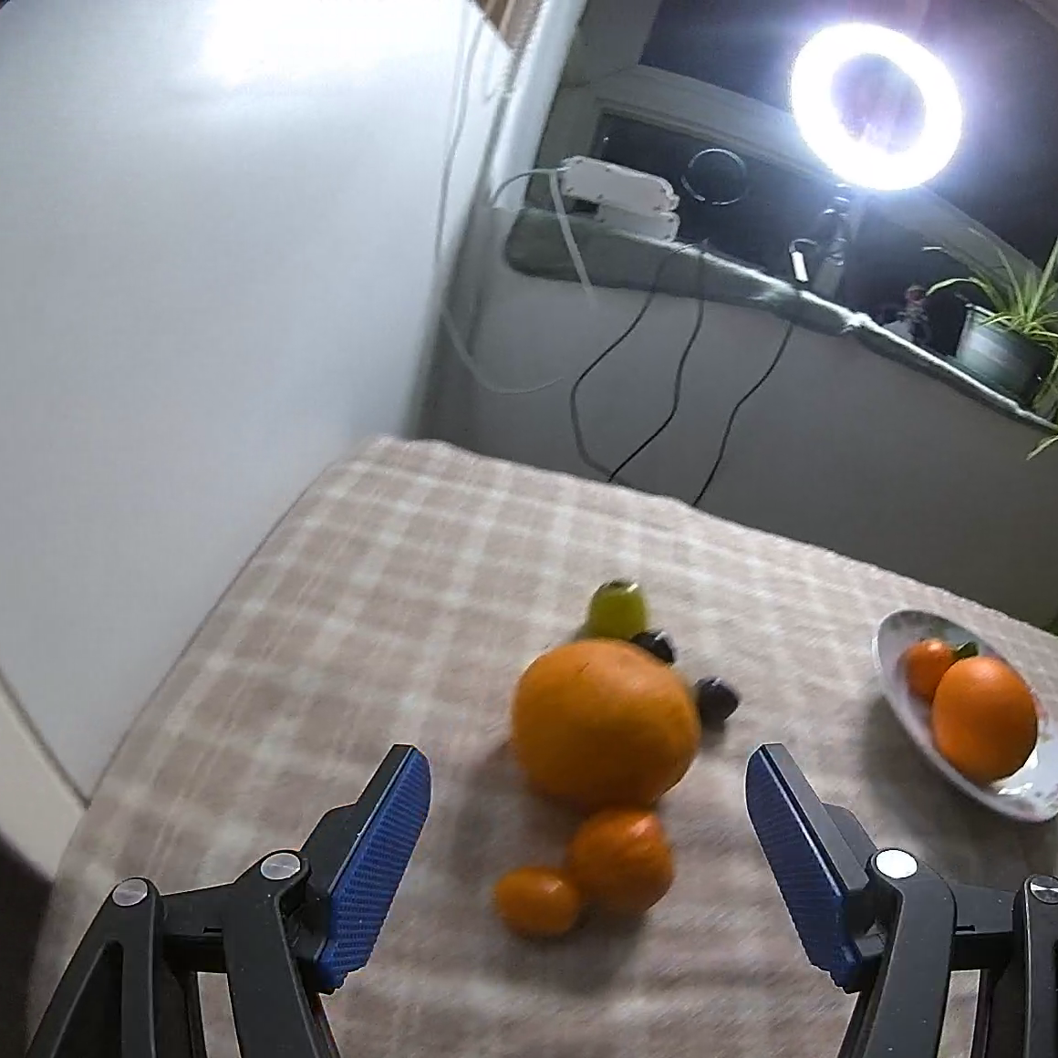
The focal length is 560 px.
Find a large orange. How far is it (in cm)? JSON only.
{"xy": [606, 726], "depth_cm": 18.7}
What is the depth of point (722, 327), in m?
0.585
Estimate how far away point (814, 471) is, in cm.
70.0
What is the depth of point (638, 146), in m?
1.025
